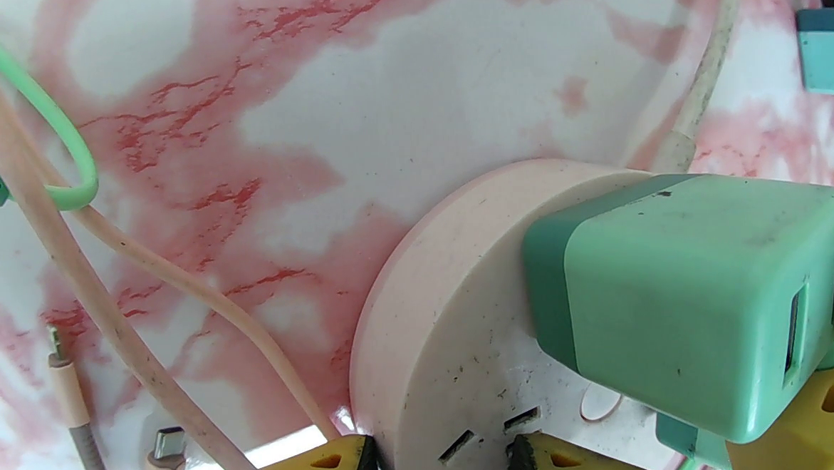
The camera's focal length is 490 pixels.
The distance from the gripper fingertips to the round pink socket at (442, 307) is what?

0.035 m

